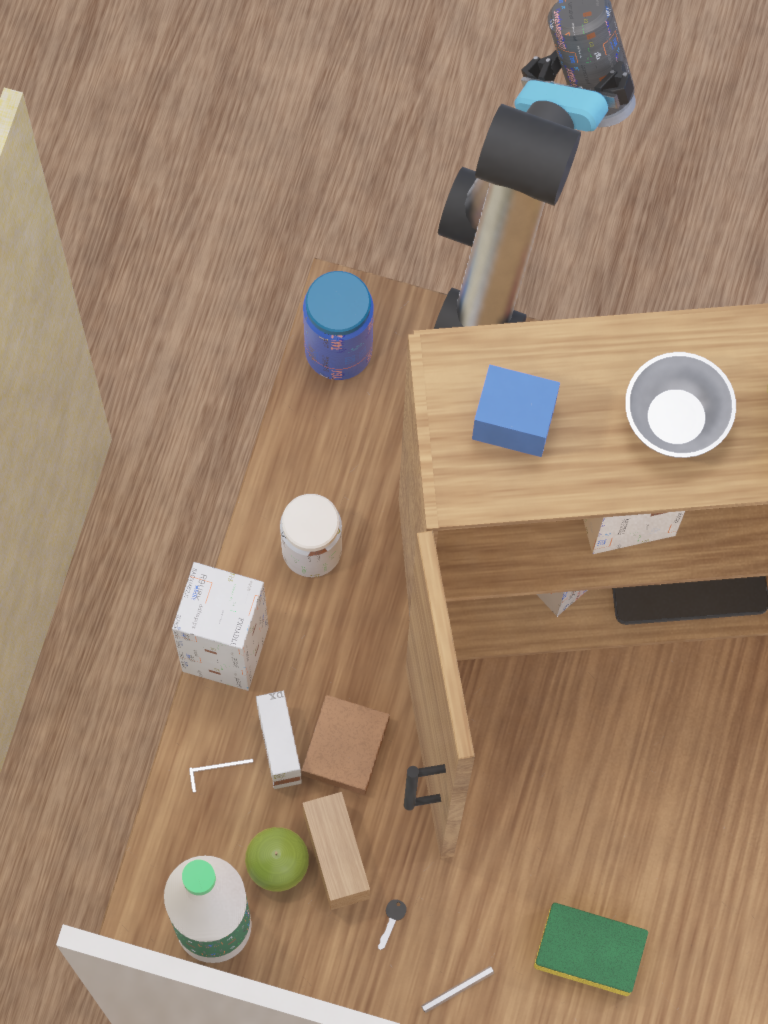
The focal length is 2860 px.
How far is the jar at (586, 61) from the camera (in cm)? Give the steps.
Actual size ≈ 6.8 cm
Edge pixels: (562, 69), (624, 51)
Size in pixels = √((624 − 562)² + (69 − 51)²) = 65 px
Depth = focal length × actual size / size in pixels = 2860 × 6.8 / 65 = 299.2 cm
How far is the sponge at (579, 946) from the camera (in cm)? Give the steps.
Actual size ≈ 9.9 cm
Edge pixels: (543, 935), (639, 964)
Size in pixels = √((639 − 543)² + (964 − 935)²) = 100 px
Depth = focal length × actual size / size in pixels = 2860 × 9.9 / 100 = 283.1 cm
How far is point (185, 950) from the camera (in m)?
2.85
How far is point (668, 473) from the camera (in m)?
2.47
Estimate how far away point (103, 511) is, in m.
3.95
